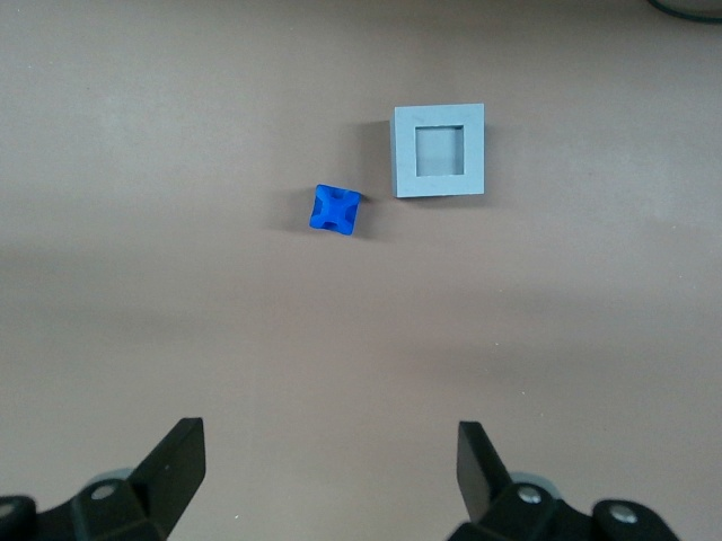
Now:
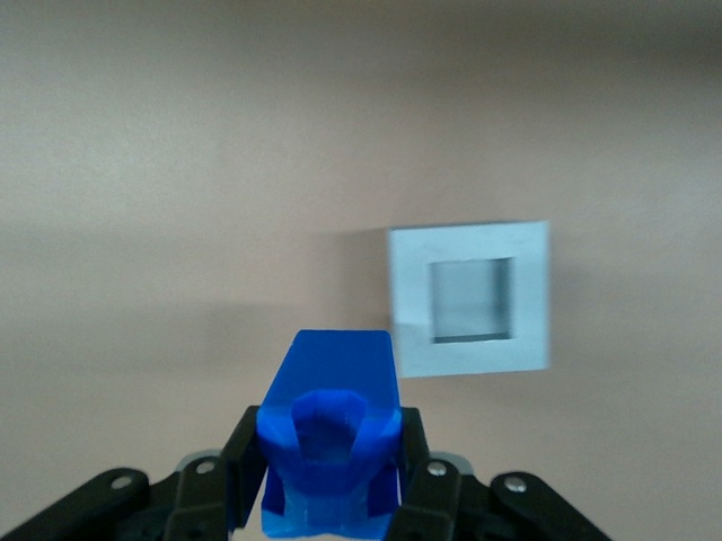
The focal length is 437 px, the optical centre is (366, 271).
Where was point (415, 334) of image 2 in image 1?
[406, 170]
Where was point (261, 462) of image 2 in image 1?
on the gripper
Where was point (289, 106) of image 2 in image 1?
[328, 38]
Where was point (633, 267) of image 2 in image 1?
[549, 150]
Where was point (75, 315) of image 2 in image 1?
[184, 176]
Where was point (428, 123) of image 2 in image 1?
[417, 51]
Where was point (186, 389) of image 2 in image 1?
[256, 228]
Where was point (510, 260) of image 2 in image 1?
[463, 127]
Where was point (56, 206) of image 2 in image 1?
[174, 103]
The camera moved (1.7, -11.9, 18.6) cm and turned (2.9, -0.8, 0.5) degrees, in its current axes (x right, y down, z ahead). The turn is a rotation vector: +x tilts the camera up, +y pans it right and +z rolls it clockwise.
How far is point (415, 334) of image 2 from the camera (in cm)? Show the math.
Match in image 1: (406, 170)
Lens distortion: small
Corrected for the turn = (406, 170) rotated by (-2.9, 0.8, -0.5) degrees = (411, 193)
Shift in y = 193 - 334 = -141 px
Pixels from centre = 193 - 271 = -78 px
Depth = (focal length · move down - pixels from centre · move ahead) / shift = (437 · (-11.9) - (-78) · 18.6) / (-141) = (-5200.3 - (-1450.8)) / (-141) = -3749.5 / (-141) = 26.6 cm
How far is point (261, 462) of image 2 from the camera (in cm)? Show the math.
Match in image 1: it moves with the camera, so can't triangulate
Estimated depth ≈ 13.4 cm
